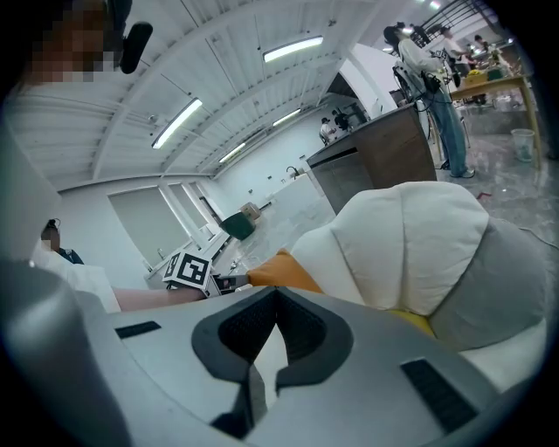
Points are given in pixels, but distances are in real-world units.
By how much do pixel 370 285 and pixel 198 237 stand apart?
3844 millimetres

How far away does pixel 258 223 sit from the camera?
13.214 feet

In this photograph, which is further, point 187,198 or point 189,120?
point 187,198

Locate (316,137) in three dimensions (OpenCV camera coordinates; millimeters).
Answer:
(1473, -3229, 4416)

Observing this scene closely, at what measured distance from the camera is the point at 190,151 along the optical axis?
315.6 cm

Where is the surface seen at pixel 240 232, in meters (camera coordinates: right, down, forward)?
(-0.935, 0.266, 3.227)

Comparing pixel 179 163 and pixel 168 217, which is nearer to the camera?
pixel 168 217

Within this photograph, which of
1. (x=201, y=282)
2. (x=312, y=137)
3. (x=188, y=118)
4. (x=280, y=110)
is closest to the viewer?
(x=201, y=282)

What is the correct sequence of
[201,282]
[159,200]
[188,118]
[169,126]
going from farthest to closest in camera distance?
[159,200]
[188,118]
[169,126]
[201,282]

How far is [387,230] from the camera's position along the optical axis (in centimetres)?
31.0

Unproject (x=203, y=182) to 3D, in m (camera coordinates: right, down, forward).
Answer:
(-2.860, -1.501, 4.540)

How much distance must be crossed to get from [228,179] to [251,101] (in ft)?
9.647

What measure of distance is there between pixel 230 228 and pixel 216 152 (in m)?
3.011

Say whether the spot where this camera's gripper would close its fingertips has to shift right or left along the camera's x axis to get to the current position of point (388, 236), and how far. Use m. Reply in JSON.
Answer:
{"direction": "right", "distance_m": 0.319}

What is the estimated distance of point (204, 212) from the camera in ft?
13.778

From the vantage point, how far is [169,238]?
2.502m

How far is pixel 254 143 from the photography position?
4.500 meters

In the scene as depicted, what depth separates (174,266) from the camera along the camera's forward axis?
0.678 feet

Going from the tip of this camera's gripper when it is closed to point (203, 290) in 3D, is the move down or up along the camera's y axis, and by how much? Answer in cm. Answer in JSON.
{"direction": "down", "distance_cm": 7.7}

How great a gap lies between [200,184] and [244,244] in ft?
10.930

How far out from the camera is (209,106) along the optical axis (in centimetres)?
206.7

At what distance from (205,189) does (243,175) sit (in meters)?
1.557

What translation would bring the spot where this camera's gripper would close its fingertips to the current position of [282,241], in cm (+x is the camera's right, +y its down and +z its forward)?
(7.3, 22.6, 177.9)

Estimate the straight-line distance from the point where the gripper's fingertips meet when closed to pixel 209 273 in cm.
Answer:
19.1

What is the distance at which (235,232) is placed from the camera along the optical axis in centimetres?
318.4

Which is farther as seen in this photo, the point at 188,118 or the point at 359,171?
the point at 188,118

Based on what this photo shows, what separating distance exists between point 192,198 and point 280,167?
11.003 ft
